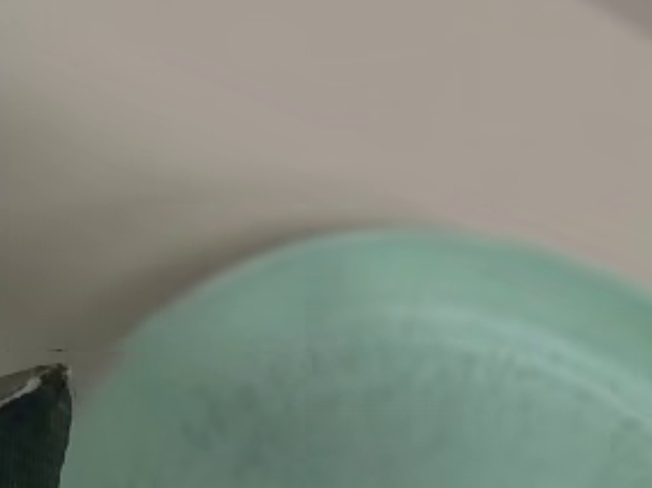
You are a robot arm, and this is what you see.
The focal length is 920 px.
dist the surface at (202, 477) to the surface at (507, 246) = 10.3 centimetres.
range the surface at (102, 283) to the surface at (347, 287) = 5.4 centimetres.
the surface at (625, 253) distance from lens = 24.6 centimetres.
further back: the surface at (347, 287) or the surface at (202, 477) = The surface at (347, 287).
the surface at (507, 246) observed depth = 23.0 centimetres.
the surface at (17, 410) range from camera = 8.5 centimetres.
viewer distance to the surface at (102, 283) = 17.7 centimetres.
